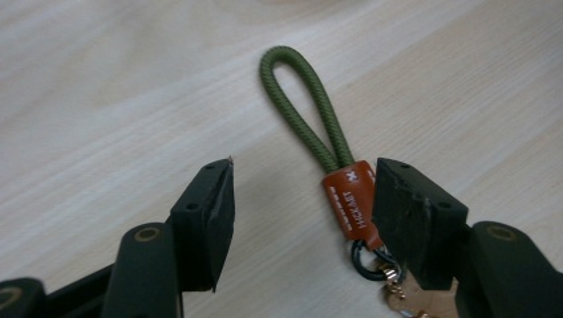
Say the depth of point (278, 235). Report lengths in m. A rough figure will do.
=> Around 0.14 m
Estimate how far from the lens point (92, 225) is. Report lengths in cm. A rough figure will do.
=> Around 12 cm
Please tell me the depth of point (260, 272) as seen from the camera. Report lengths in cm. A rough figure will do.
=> Around 13 cm
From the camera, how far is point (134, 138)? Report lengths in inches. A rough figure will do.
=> Around 5 in
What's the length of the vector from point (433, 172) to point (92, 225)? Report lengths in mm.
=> Around 166 mm
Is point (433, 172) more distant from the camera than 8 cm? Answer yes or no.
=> Yes
